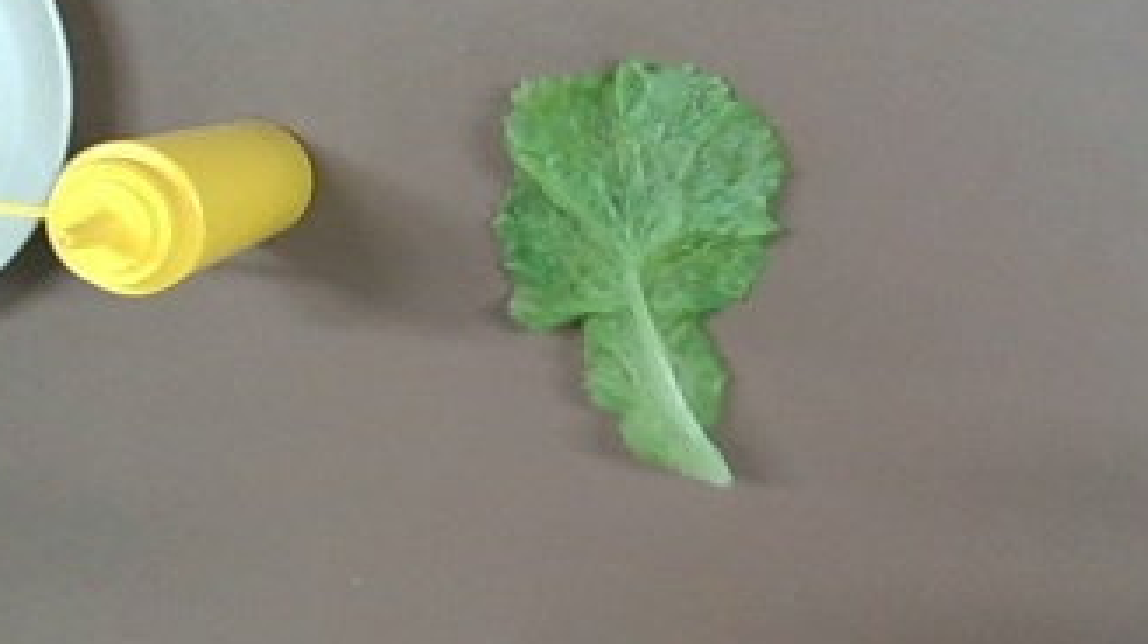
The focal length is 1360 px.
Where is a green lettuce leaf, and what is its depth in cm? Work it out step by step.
Position in the image: (649, 173)
Opposite edges: (597, 404), (663, 64)
Span in pixels = √((663 - 597)² + (404 - 64)²) = 346 px
Real span ≈ 13.8 cm
Depth = focal length · real span / span in pixels = 1360 · 13.8 / 346 = 54.2 cm
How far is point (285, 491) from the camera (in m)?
0.582
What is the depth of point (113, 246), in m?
0.405
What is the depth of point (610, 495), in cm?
58.3
